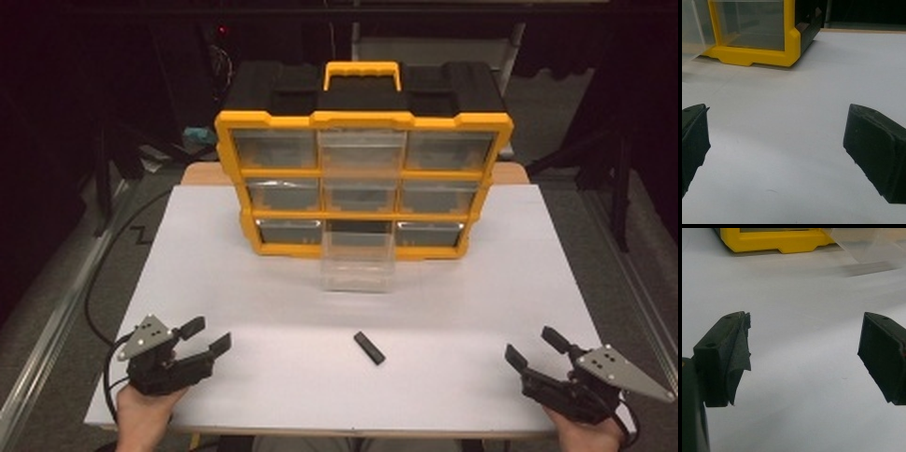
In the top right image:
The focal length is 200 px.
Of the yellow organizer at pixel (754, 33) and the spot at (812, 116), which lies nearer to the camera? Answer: spot at (812, 116)
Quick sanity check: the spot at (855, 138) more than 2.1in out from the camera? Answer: Yes.
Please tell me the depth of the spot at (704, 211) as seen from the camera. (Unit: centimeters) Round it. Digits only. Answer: 13
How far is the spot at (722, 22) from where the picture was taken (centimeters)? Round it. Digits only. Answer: 29
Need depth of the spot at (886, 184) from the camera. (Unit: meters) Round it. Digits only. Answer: 0.08
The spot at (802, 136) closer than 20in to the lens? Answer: Yes.
